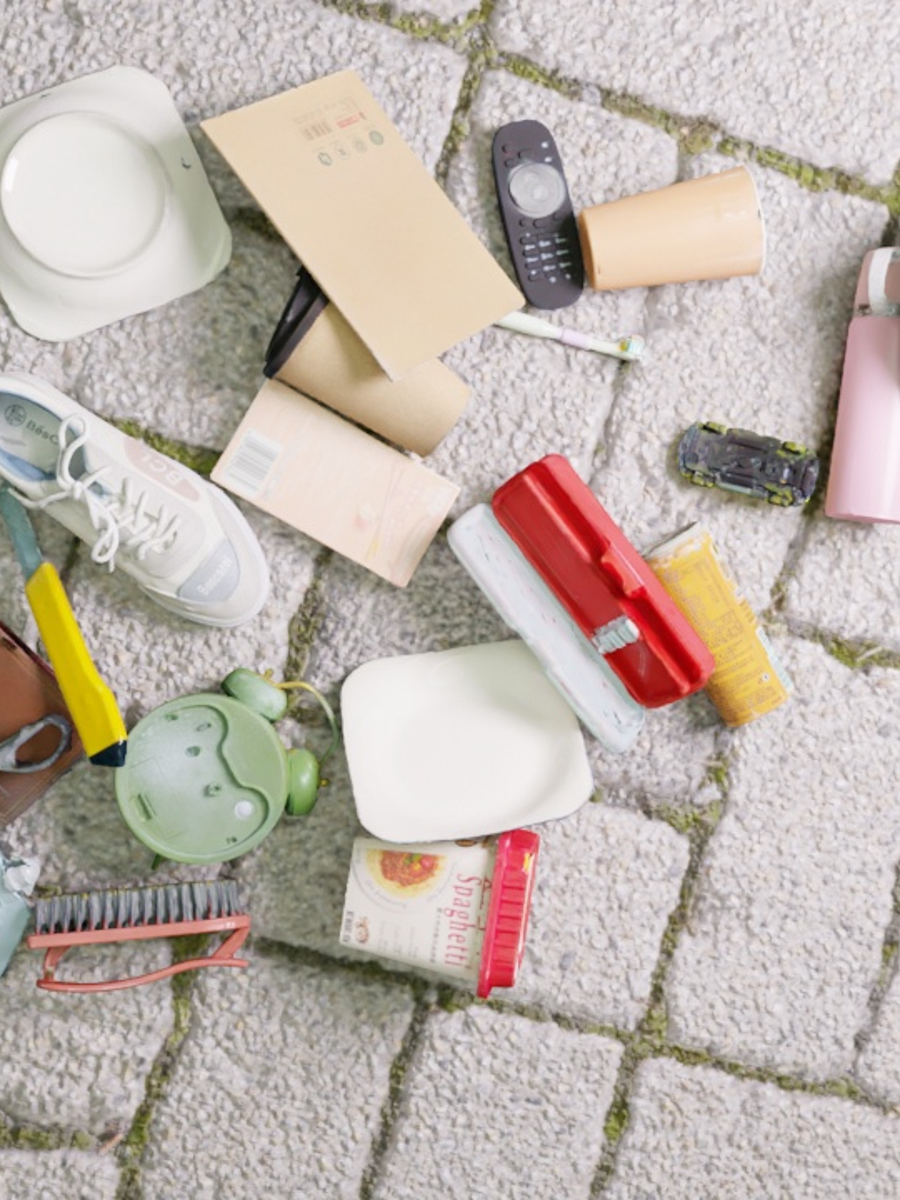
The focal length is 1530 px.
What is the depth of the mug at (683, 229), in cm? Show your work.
Edges: (582, 249), (763, 221)
Physical span across the view ≈ 13.1 cm
Apparent span = √((763 − 582)² + (249 − 221)²) = 183 px
Distance = focal length × physical span / apparent span = 1530 × 13.1 / 183 = 109.5 cm
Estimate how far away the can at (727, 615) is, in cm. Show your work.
Edges: (671, 537), (763, 715)
Physical span across the view ≈ 14.6 cm
Apparent span = √((763 − 671)² + (715 − 537)²) = 200 px
Distance = focal length × physical span / apparent span = 1530 × 14.6 / 200 = 111.7 cm
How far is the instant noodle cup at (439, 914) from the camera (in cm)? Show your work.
Edges: (341, 914), (530, 913)
Physical span across the view ≈ 13.3 cm
Apparent span = √((530 − 341)² + (914 − 913)²) = 189 px
Distance = focal length × physical span / apparent span = 1530 × 13.3 / 189 = 107.7 cm
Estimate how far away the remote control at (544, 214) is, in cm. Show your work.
Edges: (515, 121), (560, 308)
Physical span across the view ≈ 13.8 cm
Apparent span = √((560 − 515)² + (308 − 121)²) = 192 px
Distance = focal length × physical span / apparent span = 1530 × 13.8 / 192 = 110.0 cm
